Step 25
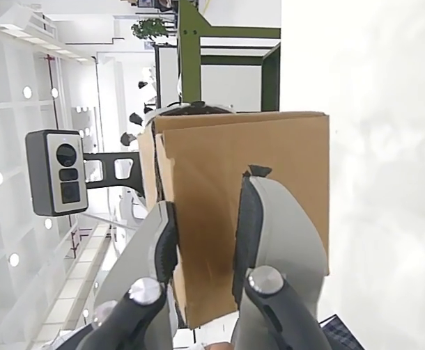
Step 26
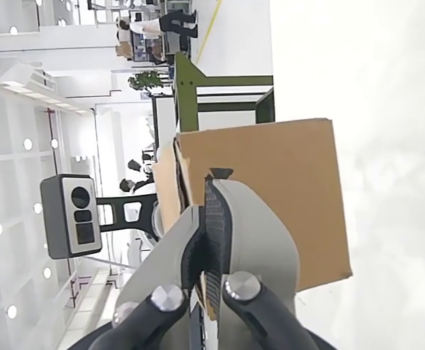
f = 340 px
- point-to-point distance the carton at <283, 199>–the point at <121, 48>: 5971 mm
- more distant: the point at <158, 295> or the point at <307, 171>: the point at <307, 171>
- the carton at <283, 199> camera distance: 160 mm
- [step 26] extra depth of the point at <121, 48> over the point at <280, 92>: 4935 mm
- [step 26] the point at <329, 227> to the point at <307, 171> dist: 31 mm
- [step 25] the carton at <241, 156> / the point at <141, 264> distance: 65 mm
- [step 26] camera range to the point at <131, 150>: 6663 mm
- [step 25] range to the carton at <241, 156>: 141 mm
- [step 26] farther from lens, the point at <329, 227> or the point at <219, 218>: the point at <329, 227>
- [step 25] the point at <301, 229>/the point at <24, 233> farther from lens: the point at <24, 233>
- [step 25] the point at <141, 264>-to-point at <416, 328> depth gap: 193 mm
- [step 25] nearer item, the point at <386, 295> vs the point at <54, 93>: the point at <386, 295>
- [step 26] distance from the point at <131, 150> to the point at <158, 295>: 6788 mm
